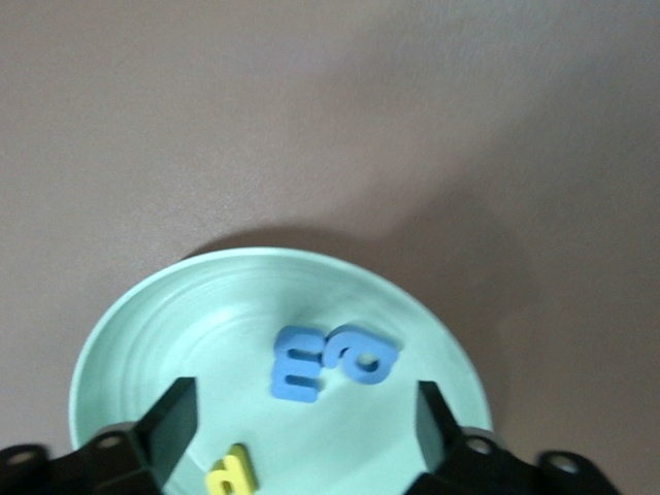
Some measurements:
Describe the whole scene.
A round mint-green plate sits on a plain grey-brown surface, with two blue letter-like pieces and a yellow one on it. Two black gripper fingers reach in from the bottom corners, and a soft shadow falls on the surface beyond the plate.

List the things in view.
A plate, two blue letter-like pieces, a yellow letter-like piece and a pair of black gripper fingers are in view.

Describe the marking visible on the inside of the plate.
Faint curved, concentric rings

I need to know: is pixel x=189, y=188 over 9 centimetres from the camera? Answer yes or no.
yes

